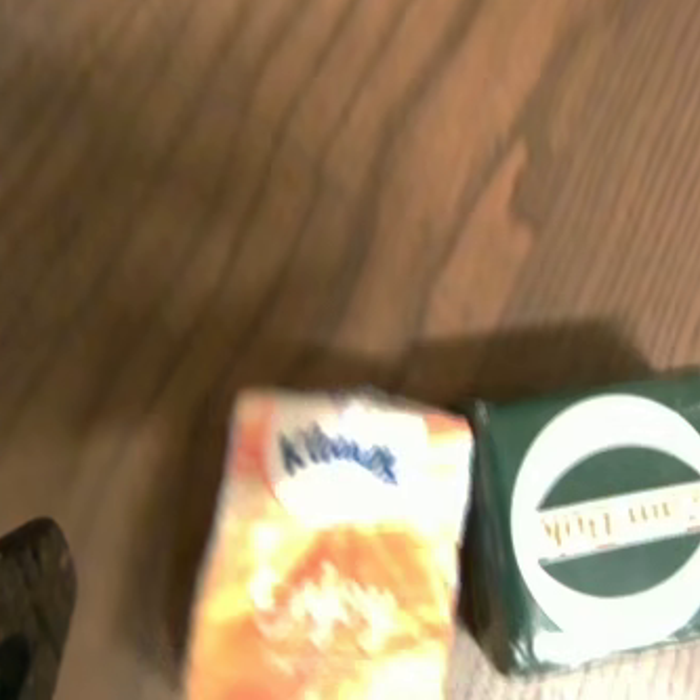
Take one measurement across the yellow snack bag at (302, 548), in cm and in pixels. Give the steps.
Actual span ~ 5.3 cm
Endpoints: (213, 539), (457, 566)
Span in pixels = sqrt((457 - 213)**2 + (566 - 539)**2) = 245 px
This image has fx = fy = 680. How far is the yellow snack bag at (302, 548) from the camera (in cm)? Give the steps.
Depth = focal length * actual span / span in pixels = 680 * 5.3 / 245 = 14.7 cm
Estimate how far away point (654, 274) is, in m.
0.20
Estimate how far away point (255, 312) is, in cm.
17.5
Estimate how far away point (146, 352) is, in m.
0.17
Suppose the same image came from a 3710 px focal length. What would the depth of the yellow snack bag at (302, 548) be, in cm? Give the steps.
Depth = focal length * actual span / span in pixels = 3710 * 5.3 / 245 = 80.3 cm
